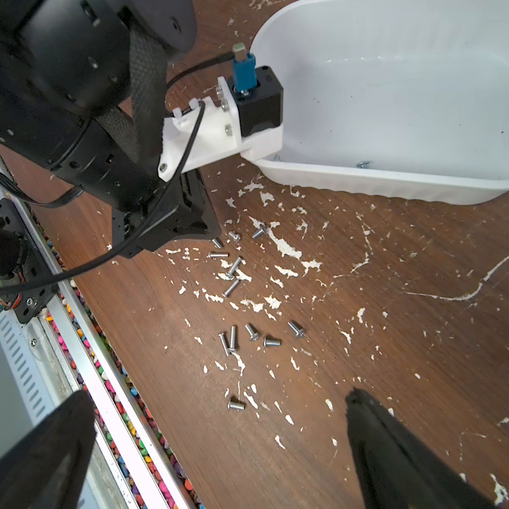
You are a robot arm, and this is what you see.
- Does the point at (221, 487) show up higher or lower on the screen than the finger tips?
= lower
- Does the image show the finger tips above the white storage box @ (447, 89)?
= no
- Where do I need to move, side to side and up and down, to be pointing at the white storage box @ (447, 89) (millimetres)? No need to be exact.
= right: 213, then up: 90
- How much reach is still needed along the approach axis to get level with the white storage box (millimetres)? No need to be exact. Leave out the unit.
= 240
